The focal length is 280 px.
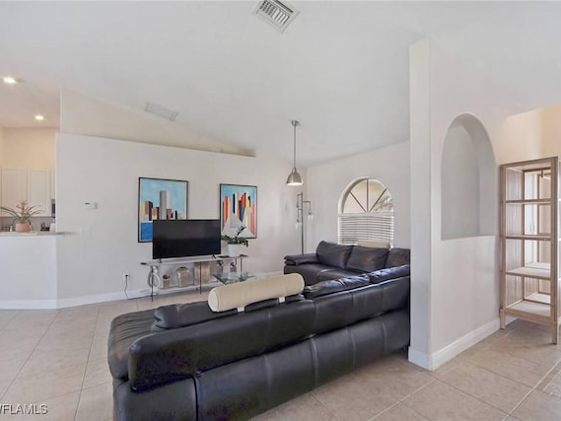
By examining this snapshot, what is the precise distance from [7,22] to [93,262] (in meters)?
3.22

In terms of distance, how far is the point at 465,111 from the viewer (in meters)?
2.64

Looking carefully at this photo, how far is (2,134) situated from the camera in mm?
5850

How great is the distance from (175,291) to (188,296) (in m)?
0.38

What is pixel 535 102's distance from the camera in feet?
9.71

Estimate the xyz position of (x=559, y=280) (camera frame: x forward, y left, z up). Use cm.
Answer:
(278, -296, -74)

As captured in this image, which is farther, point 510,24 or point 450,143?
point 450,143

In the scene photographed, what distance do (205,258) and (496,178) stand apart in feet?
15.1

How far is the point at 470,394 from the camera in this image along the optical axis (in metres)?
1.97

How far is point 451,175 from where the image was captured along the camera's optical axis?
369 cm

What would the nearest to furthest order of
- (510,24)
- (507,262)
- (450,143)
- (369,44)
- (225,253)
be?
(510,24), (369,44), (507,262), (450,143), (225,253)

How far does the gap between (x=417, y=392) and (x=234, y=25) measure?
11.6 feet

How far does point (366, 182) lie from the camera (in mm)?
5330

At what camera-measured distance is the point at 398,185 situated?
449cm

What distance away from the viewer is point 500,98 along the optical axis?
291cm

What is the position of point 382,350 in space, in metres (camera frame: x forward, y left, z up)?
(2.30, -0.86, -1.18)

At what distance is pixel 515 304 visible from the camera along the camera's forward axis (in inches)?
126

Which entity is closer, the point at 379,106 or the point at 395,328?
the point at 395,328

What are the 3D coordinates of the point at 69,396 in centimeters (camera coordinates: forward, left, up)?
(219, 159, -141)

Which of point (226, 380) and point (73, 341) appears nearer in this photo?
point (226, 380)

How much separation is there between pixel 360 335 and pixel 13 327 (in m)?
4.17

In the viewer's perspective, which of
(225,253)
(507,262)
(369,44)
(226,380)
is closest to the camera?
(226,380)

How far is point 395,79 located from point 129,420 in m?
3.51
